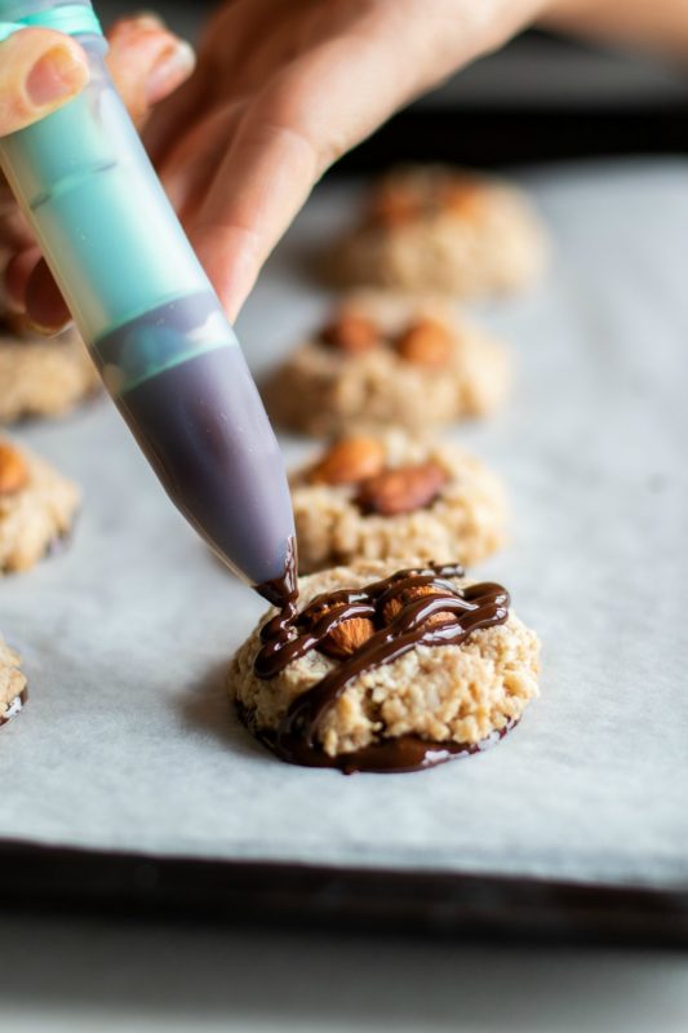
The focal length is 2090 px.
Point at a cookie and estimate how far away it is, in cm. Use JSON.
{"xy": [386, 668], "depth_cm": 38.8}
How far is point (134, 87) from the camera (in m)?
0.429
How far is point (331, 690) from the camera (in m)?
0.383
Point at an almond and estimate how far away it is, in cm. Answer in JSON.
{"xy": [402, 490], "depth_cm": 47.5}
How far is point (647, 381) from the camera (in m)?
0.571
